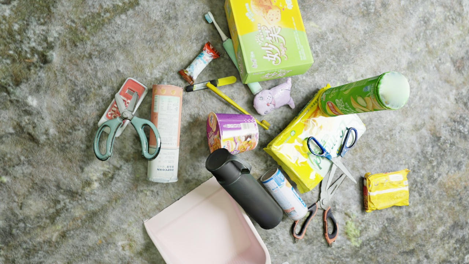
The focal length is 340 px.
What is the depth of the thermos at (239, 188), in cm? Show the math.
Edges: (213, 151), (280, 222)
Actual size parallel to the image plane ≈ 21.8 cm
Apparent size = √((280 − 213)² + (222 − 151)²) = 98 px
Depth = focal length × actual size / apparent size = 340 × 21.8 / 98 = 75.6 cm
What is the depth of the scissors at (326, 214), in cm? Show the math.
Edges: (340, 175), (331, 246)
Actual size parallel to the image plane ≈ 18.7 cm
Apparent size = √((340 − 331)² + (246 − 175)²) = 72 px
Depth = focal length × actual size / apparent size = 340 × 18.7 / 72 = 88.3 cm
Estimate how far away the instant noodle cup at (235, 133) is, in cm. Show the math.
Edges: (206, 133), (258, 133)
Actual size parallel to the image plane ≈ 12.2 cm
Apparent size = 258 − 206 = 52 px
Depth = focal length × actual size / apparent size = 340 × 12.2 / 52 = 79.8 cm
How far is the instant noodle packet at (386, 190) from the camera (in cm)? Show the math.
Edges: (363, 191), (408, 191)
Actual size parallel to the image plane ≈ 12.3 cm
Apparent size = 408 − 363 = 45 px
Depth = focal length × actual size / apparent size = 340 × 12.3 / 45 = 92.9 cm
